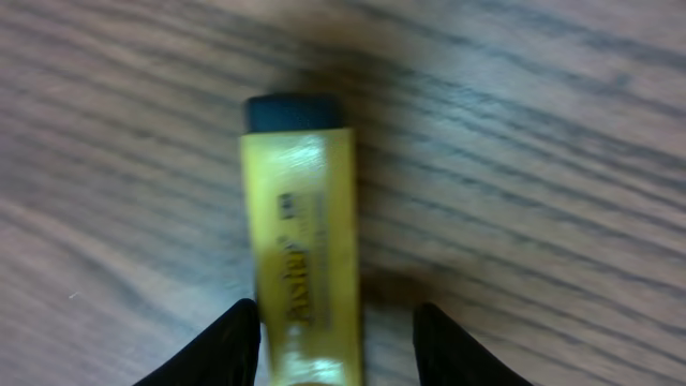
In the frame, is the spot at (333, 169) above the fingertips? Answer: Yes
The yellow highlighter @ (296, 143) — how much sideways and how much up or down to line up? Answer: Left by 0.9 centimetres, up by 4.9 centimetres
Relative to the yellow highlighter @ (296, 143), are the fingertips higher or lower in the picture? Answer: Lower
